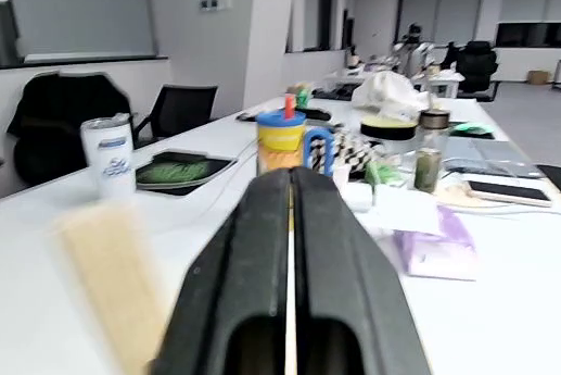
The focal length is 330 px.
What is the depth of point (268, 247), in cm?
6.6
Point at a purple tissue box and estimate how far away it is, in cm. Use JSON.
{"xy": [446, 255], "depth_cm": 46.4}
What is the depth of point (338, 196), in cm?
8.0
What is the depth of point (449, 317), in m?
0.405
